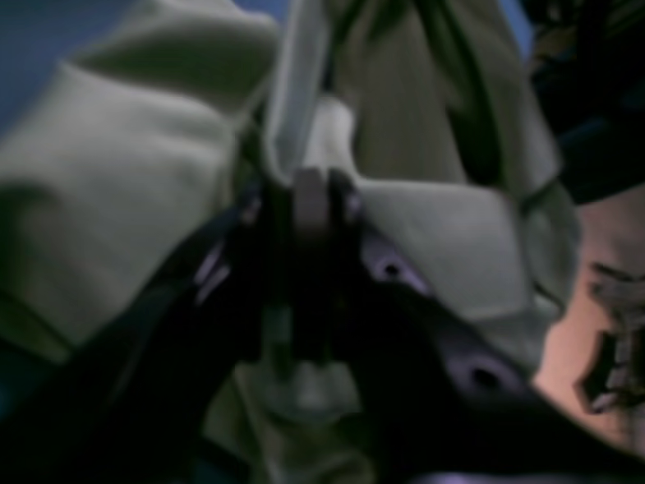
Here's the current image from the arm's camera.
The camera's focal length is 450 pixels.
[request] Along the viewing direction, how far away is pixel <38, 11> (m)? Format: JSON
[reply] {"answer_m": 0.170}
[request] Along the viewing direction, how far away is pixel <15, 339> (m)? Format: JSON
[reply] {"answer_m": 0.128}
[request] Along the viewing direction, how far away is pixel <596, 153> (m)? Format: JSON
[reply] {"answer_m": 0.856}
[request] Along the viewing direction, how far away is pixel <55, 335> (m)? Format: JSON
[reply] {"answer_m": 0.127}
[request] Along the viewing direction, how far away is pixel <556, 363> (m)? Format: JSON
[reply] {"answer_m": 1.538}
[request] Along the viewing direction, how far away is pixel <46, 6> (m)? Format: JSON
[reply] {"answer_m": 0.172}
